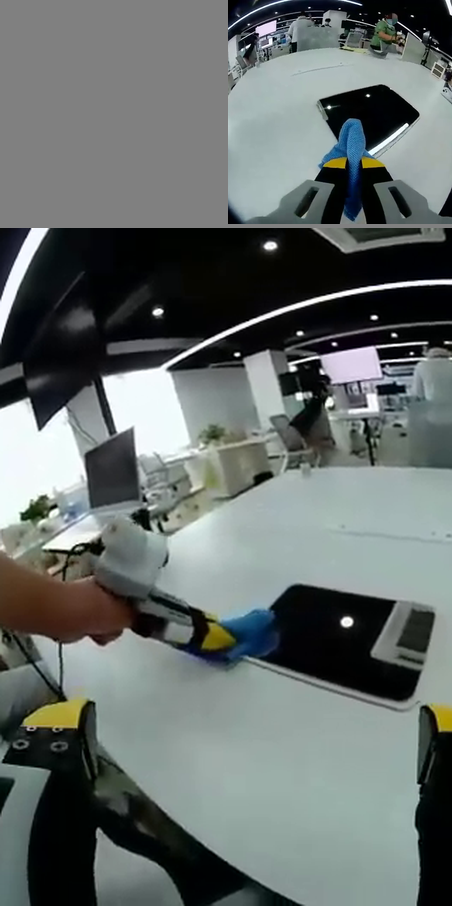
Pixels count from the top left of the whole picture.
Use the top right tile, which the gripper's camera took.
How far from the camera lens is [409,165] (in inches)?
4.67

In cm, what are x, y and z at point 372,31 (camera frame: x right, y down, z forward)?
(162.4, -456.0, 394.3)

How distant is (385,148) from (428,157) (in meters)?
0.110

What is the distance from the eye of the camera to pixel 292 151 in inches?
5.45

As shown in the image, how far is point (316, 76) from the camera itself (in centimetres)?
32.5

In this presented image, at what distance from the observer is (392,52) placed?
4.111 ft

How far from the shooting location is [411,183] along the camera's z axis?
0.095 m

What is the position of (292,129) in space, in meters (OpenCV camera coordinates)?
(-0.090, 0.032, 0.168)

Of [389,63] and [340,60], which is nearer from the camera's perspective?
[340,60]

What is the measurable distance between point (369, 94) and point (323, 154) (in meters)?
0.185

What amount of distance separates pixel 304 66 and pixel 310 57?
170mm

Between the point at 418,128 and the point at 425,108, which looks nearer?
the point at 418,128

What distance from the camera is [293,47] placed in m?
1.682

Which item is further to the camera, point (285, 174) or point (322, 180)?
point (285, 174)

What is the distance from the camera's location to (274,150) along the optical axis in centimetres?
13.4

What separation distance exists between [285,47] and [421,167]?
9.036 ft

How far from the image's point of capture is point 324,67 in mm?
387
